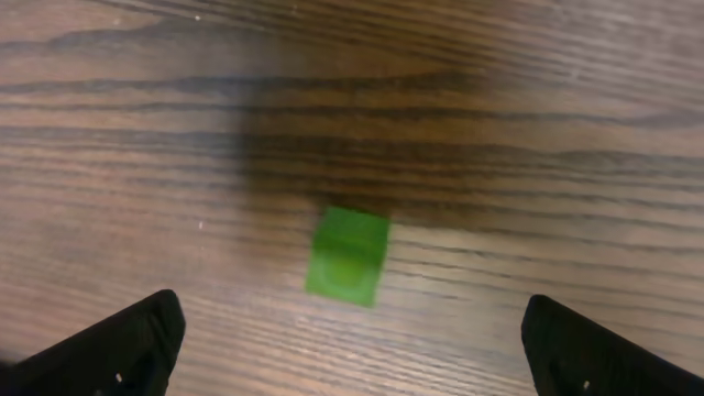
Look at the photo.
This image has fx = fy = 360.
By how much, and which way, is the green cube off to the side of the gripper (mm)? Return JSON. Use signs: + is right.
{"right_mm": -1}

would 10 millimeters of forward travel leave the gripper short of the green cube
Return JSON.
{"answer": true}

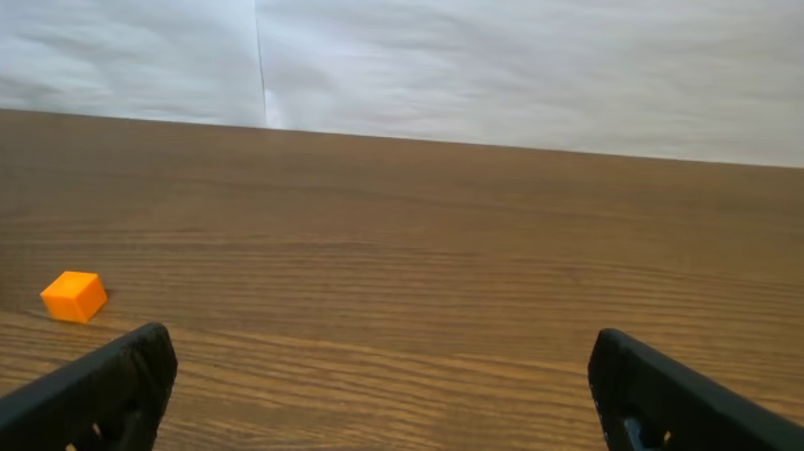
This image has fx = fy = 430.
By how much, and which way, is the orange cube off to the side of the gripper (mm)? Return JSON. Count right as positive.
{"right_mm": -225}

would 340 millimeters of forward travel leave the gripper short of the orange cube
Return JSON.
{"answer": false}

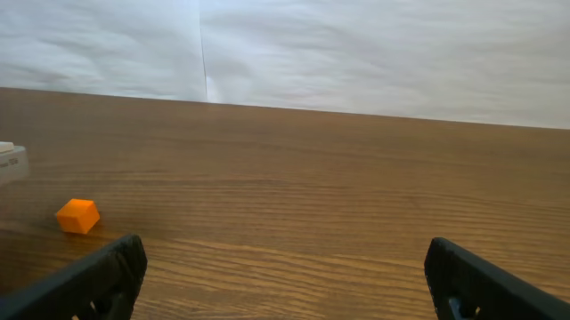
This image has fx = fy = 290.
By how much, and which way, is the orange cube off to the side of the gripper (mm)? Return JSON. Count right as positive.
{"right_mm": -225}

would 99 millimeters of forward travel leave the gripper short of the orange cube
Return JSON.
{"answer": true}

